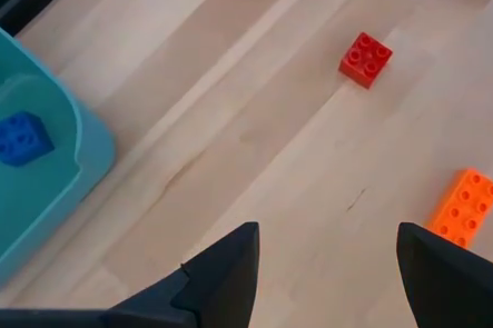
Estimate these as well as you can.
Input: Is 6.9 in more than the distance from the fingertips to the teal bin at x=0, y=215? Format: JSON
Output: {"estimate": false}
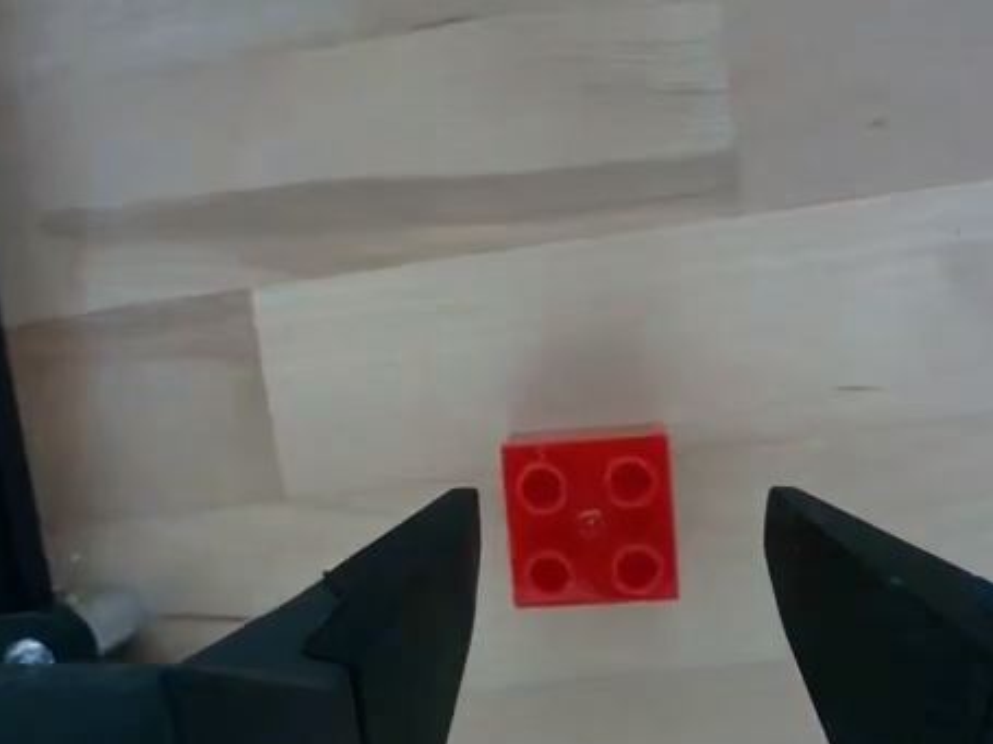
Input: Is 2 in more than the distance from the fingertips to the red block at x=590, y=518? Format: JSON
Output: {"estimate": true}
